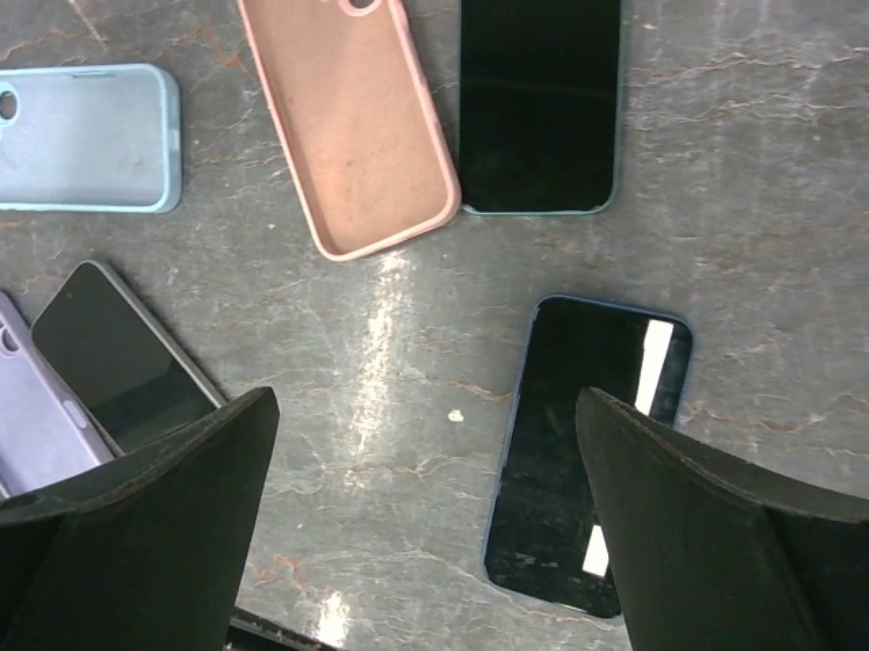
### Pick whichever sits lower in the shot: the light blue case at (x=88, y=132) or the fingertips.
the fingertips

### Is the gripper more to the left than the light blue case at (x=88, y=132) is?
nope

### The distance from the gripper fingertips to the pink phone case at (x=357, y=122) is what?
167 millimetres

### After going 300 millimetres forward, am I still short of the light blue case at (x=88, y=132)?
nope

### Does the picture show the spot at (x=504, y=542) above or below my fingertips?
below

